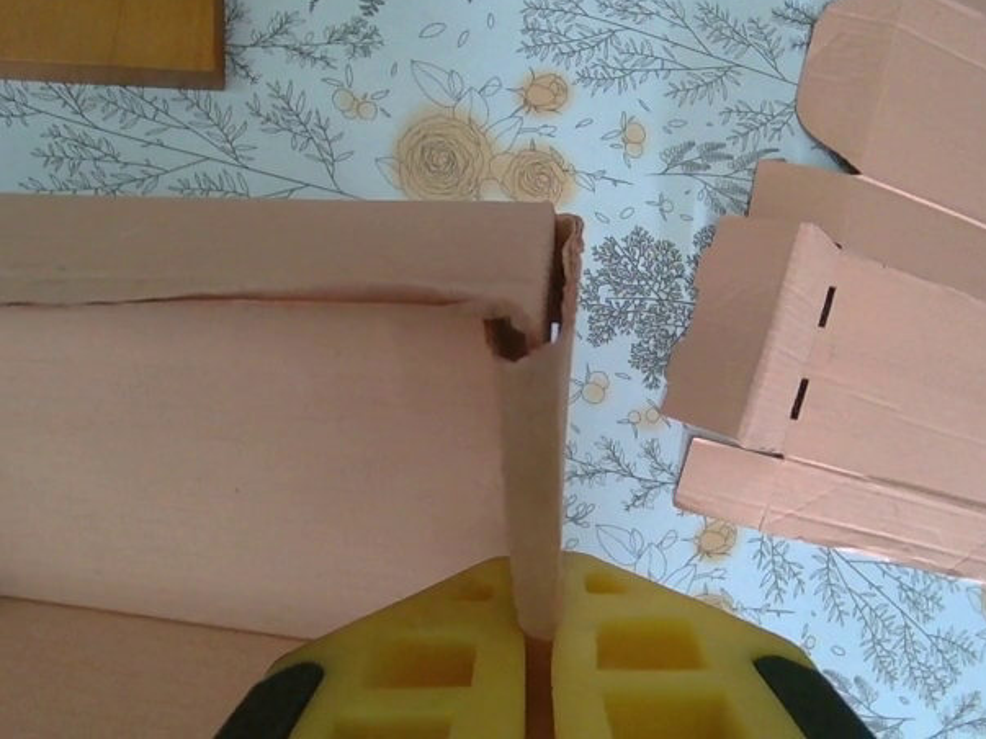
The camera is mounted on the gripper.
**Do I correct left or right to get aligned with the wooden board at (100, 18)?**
left

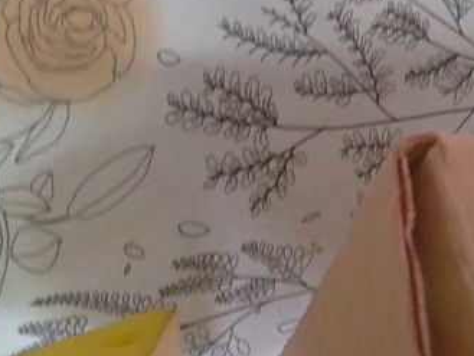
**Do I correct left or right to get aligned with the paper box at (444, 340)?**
right

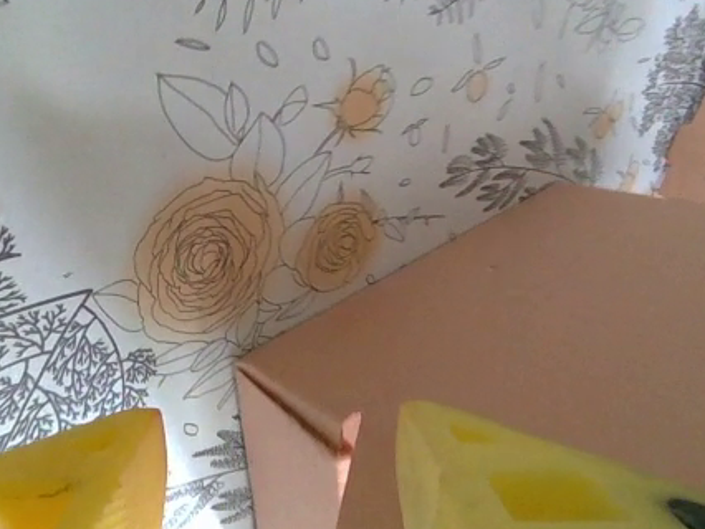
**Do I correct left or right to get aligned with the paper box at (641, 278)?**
right

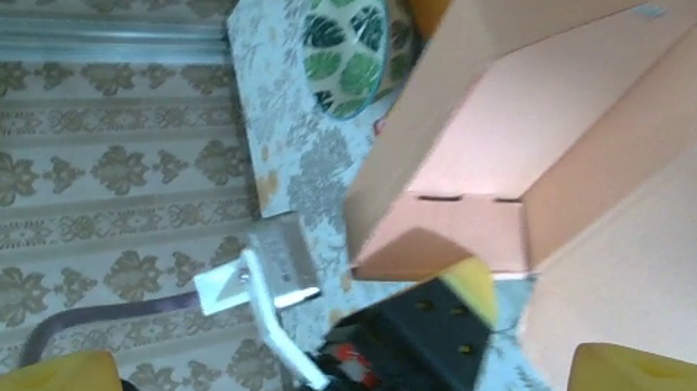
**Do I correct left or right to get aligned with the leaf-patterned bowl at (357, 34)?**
right

